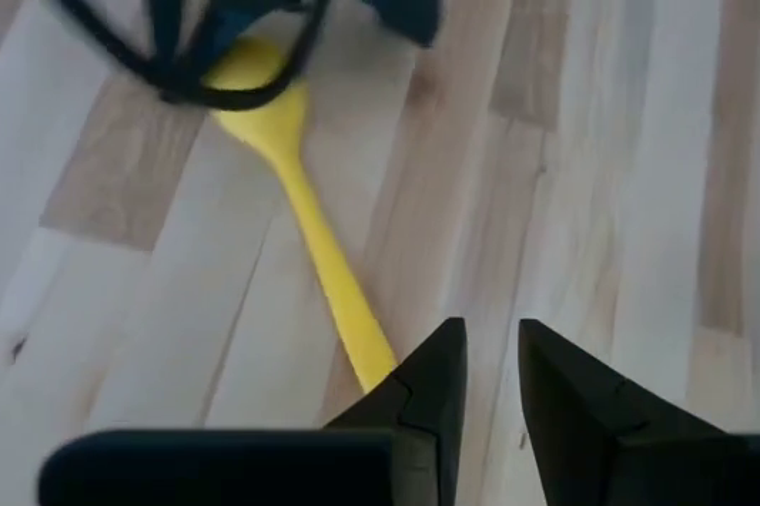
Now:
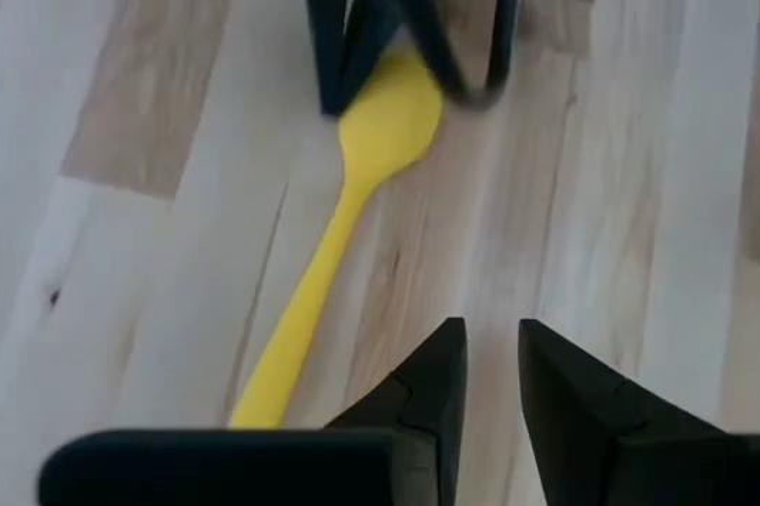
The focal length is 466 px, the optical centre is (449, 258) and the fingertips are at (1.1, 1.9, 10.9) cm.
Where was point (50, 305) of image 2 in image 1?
[13, 355]
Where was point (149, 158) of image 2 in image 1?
[129, 213]
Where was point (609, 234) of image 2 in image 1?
[574, 299]
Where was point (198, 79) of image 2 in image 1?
[184, 142]
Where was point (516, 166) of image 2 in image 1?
[486, 233]
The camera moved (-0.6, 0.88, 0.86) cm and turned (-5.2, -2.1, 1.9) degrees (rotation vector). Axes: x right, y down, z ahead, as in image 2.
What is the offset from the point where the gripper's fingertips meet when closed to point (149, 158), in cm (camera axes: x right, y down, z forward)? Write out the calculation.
Match in image 1: (129, 213)
Lens distortion: small
Corrected for the turn = (129, 213) rotated by (5.2, 2.1, -1.9) degrees = (148, 182)
Disparity in y = 182 - 158 = 24 px
Pixels from centre = 182 - 258 = -76 px
Depth = (focal length × move down - pixels from centre × move ahead) / disparity = (466 × 0.88 - (-76) × 0.86) / 24 = (410.08 - (-65.36)) / 24 = 475.44 / 24 = 19.8 cm
Right of the camera ≈ -12.9 cm
Down from the camera ≈ -4.3 cm
From the fingertips = (right, down, depth) - fingertips = (-12.9, -4.3, 19.8) - (1.1, 1.9, 10.9) = (-14.0, -6.2, 8.9) cm
Between the fingers? no
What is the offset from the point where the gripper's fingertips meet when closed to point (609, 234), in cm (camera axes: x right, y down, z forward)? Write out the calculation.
Match in image 1: (574, 299)
Lens distortion: small
Corrected for the turn = (574, 299) rotated by (5.2, 2.1, -1.9) degrees = (593, 252)
Disparity in y = 252 - 234 = 18 px
Pixels from centre = 252 - 258 = -6 px
Depth = (focal length × move down - pixels from centre × move ahead) / disparity = (466 × 0.88 - (-6) × 0.86) / 18 = (410.08 - (-5.16)) / 18 = 415.24 / 18 = 23.1 cm
Right of the camera = (x - centre x) × depth / focal length = (609 - 449) × 23.1 / 466 = 7.9 cm
Down from the camera = (y - centre y) × depth / focal length = (234 - 258) × 23.1 / 466 = -1.2 cm
From the fingertips = (right, down, depth) - fingertips = (7.9, -1.2, 23.1) - (1.1, 1.9, 10.9) = (6.8, -3.1, 12.2) cm
Between the fingers? no
